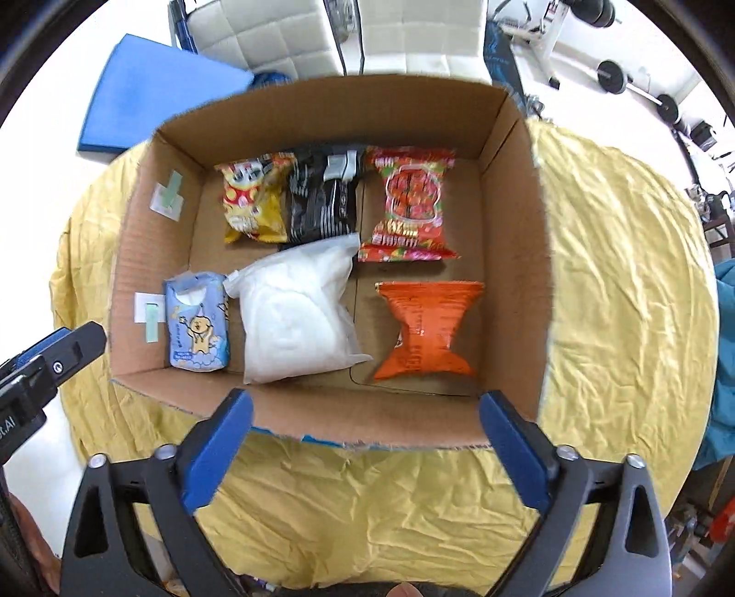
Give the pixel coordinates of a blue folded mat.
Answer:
(152,96)

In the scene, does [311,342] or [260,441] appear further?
[260,441]

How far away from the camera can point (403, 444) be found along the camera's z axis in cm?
13.5

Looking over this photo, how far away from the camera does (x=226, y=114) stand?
0.165m

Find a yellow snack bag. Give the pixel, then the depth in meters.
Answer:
[252, 202], 0.210 meters

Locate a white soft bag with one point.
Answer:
(294, 316)

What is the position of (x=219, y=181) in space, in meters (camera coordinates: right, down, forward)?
(-0.160, -0.143, 0.255)

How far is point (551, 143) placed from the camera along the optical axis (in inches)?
8.83

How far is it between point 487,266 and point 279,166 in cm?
19.7

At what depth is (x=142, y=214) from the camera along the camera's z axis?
18.4 cm

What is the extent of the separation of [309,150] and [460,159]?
0.453 ft

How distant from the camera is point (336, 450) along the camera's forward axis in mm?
233

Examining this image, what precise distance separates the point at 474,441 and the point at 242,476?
0.236m

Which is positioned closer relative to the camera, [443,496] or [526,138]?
[526,138]

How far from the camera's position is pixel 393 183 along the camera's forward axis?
0.691ft

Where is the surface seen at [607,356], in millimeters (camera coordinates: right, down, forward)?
(251, 46, 211)

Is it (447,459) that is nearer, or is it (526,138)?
(526,138)

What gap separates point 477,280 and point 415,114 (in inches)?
5.68

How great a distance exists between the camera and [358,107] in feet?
0.556

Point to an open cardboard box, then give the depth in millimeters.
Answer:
(519,256), 166 millimeters

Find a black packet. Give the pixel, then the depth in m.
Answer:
[324, 197], 0.215 m

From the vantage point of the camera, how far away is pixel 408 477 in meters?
0.224

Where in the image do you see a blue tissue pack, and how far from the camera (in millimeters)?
[198,329], 217 millimeters
